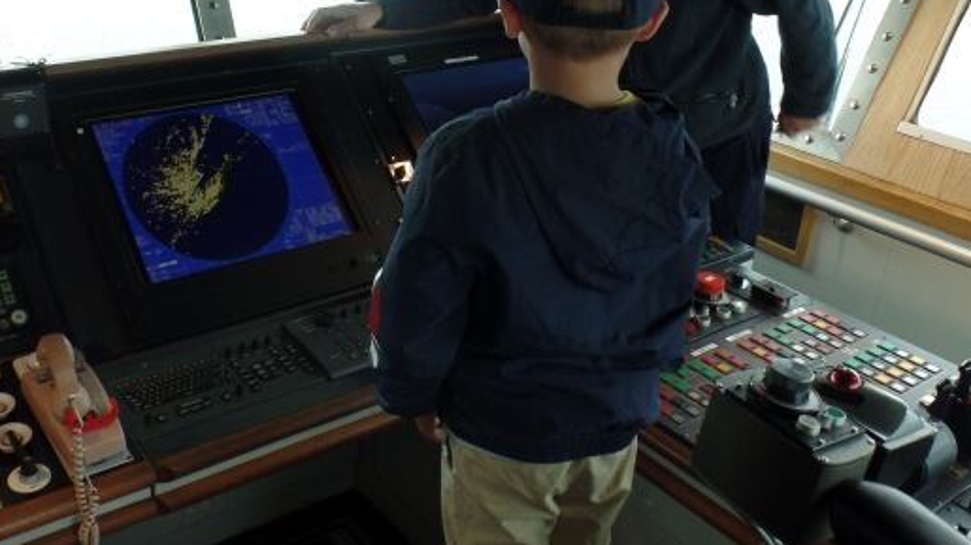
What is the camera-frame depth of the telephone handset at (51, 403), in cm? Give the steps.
Opposite edges: (42, 337), (114, 468)
True size parallel to the image plane ~ 20.2 cm
Size in the image = sqrt((114 - 42)**2 + (468 - 337)**2) = 149 px
Focal length ~ 940 px
Depth = focal length * true size / size in the image = 940 * 20.2 / 149 = 127.4 cm
